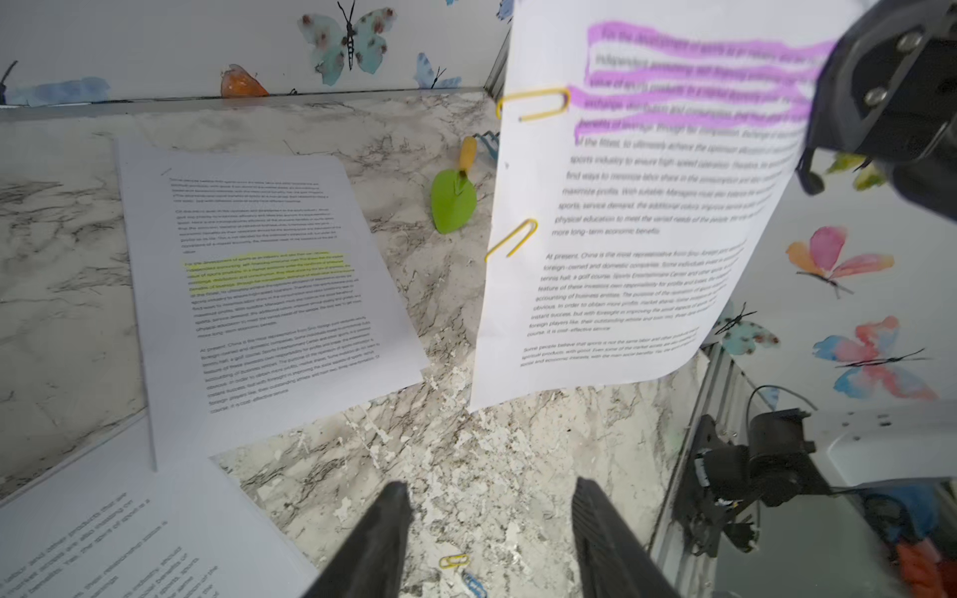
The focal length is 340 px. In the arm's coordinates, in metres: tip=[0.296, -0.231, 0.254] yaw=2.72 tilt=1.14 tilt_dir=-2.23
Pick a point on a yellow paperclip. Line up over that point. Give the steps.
Yellow paperclip: pixel (530, 221)
Where the gripper would land: (348, 534)
Error right in the image ≈ 0.016 m
Error up in the image ≈ 0.099 m
Image right, in the arm's axes = (cos(yaw), sin(yaw)) = (cos(2.72), sin(2.72)) = (-0.912, 0.409)
Image up, in the arm's axes = (-sin(yaw), cos(yaw)) = (-0.409, -0.912)
Move = error right * image right + error up * image up = 0.016 * (-0.912, 0.409) + 0.099 * (-0.409, -0.912) = (-0.055, -0.084) m
New position = tip + move = (0.296, -0.231) + (-0.055, -0.084) = (0.241, -0.315) m
Length of the move = sqrt((-0.055)^2 + (-0.084)^2) = 0.100 m
Lined up to begin with (within 0.02 m)? 0.100 >= 0.02, so no
